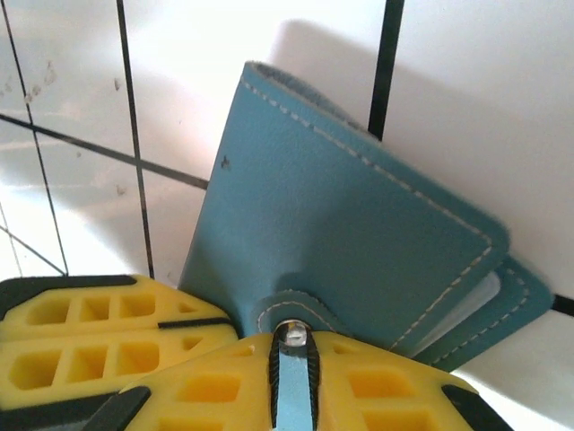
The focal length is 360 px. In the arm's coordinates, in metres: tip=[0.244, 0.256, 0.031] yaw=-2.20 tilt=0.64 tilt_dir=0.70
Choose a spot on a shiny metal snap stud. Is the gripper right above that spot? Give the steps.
Shiny metal snap stud: at (291, 333)
Spot straight below the gripper: (294, 350)
Error right in the image ≈ -0.001 m
Error up in the image ≈ 0.004 m
Image right, in the arm's axes = (cos(yaw), sin(yaw)) = (cos(-2.20), sin(-2.20)) = (-0.589, -0.808)
Image up, in the arm's axes = (-sin(yaw), cos(yaw)) = (0.808, -0.589)
Move = error right · image right + error up · image up = -0.001 · (-0.589, -0.808) + 0.004 · (0.808, -0.589) = (0.004, -0.002) m
New position = tip + move = (0.244, 0.256) + (0.004, -0.002) = (0.248, 0.254) m
Distance to move = √(0.004² + (-0.002)²) = 0.004 m
Lined up (within 0.02 m)? 0.004 < 0.02, so yes
